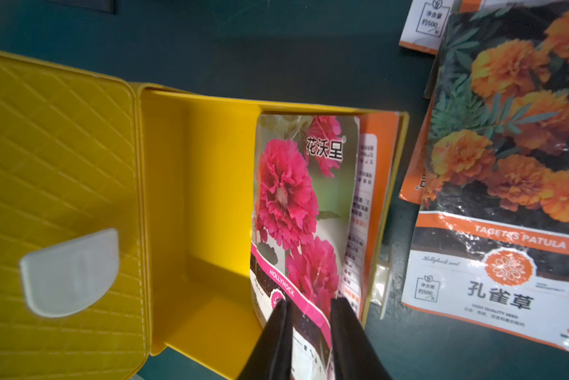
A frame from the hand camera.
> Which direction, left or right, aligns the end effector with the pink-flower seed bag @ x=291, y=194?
Measured against the claw, the pink-flower seed bag @ x=291, y=194 lies left.
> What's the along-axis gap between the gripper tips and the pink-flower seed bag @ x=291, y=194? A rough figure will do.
In the gripper's forward direction, the gap from the tips to the pink-flower seed bag @ x=291, y=194 measures 5 cm.
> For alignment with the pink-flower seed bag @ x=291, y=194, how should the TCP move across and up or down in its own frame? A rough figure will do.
To center the pink-flower seed bag @ x=291, y=194 on the tool axis, the gripper moves 1 cm left and 3 cm up.
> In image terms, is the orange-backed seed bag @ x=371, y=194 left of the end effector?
nope
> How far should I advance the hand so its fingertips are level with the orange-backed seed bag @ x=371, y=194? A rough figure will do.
The fingertips would draw even with the orange-backed seed bag @ x=371, y=194 after a forward move of 2 cm.
